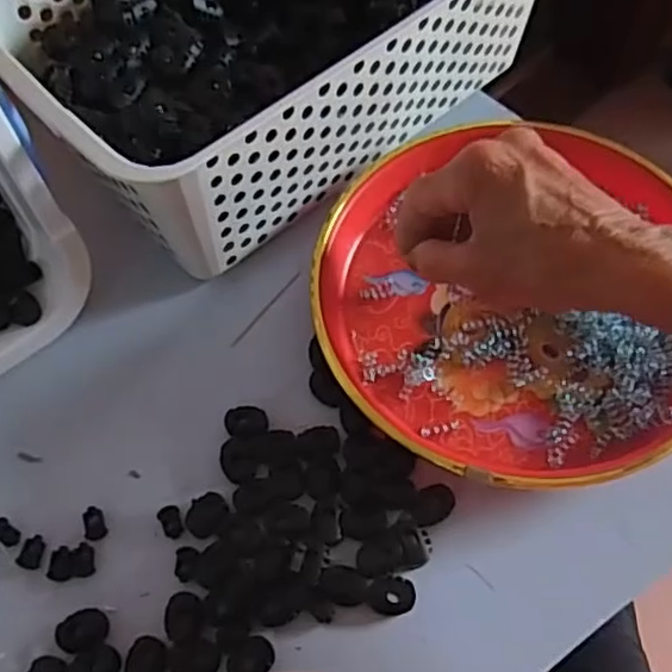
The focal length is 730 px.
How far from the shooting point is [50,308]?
0.404m

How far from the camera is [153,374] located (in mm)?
395

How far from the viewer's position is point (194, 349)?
40.3 centimetres

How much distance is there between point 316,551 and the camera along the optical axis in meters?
0.344

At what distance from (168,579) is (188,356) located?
0.386 ft

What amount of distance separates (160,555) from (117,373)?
103mm

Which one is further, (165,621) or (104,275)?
(104,275)

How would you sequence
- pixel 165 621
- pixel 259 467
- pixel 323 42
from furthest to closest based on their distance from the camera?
1. pixel 323 42
2. pixel 259 467
3. pixel 165 621

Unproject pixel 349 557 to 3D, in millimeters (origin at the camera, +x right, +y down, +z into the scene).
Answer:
(7, 105, 344)

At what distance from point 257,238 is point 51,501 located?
17.8 cm

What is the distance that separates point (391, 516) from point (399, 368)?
0.257 feet

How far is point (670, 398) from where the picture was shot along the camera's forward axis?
1.207 ft

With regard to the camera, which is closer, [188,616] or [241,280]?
[188,616]

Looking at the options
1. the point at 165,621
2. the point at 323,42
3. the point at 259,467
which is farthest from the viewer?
the point at 323,42

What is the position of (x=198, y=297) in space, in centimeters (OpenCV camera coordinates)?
(-7.9, -2.2, 42.2)

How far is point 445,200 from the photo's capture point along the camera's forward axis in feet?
1.102

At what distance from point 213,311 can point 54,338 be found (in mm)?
88

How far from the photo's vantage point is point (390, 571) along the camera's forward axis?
34.1cm

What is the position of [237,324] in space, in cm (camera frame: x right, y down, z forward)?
(-5.5, -0.6, 41.2)

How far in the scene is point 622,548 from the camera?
1.124ft

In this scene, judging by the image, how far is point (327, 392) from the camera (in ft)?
1.265

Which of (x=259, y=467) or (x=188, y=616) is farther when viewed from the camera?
(x=259, y=467)

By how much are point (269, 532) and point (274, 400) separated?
0.227 feet
